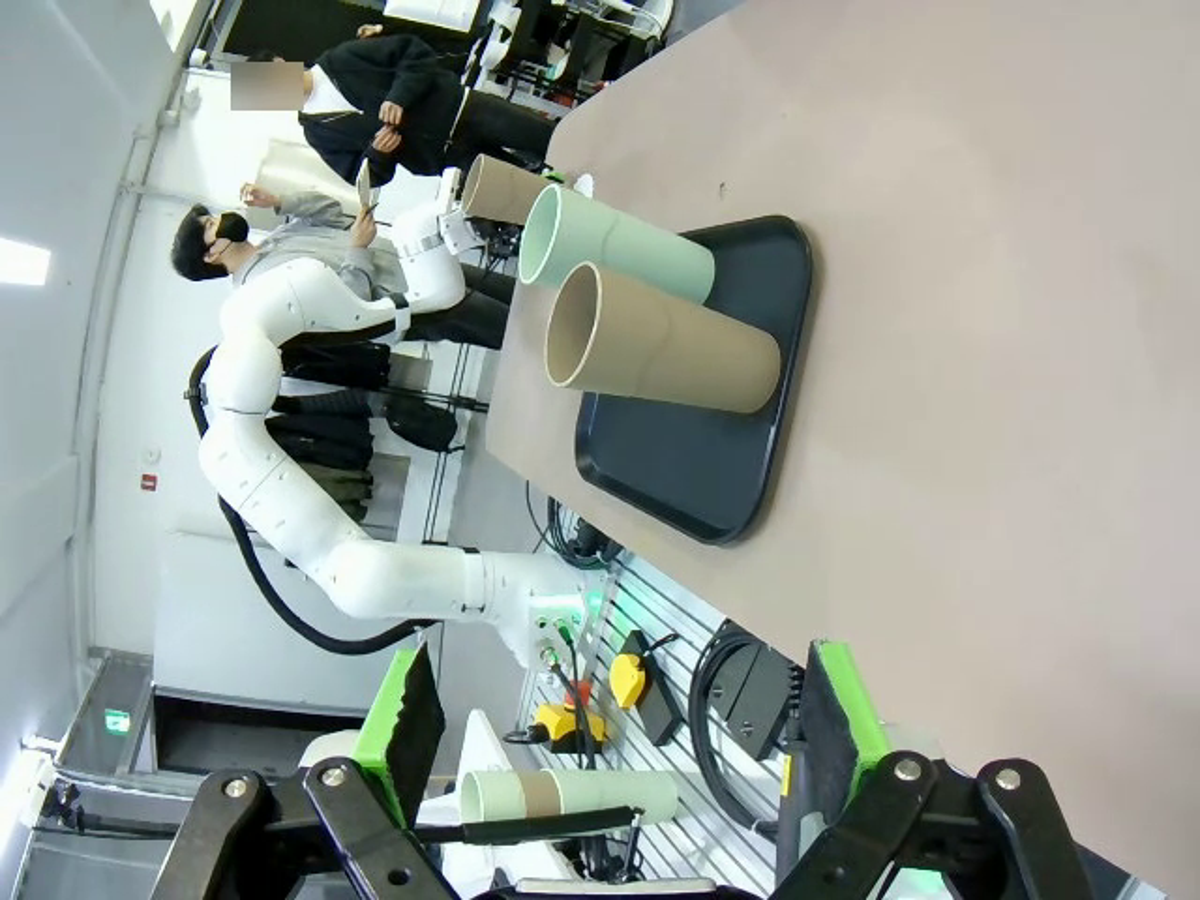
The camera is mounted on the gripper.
Planning a pinch grasp on the tan cup at pixel <627, 338>: how wide is it, in cm? Leave out the unit.
7.2
The tan cup at pixel <627, 338>, length end to end, in cm? Leave out the unit.
16.9
I need the actual distance from the tan cup at pixel <627, 338> to the black tray at pixel <689, 464>, not the on-screen one. Measure in cm. Leave out the unit.
19.0
The tan cup at pixel <627, 338> or the black tray: which one is farther away from the camera?
black tray
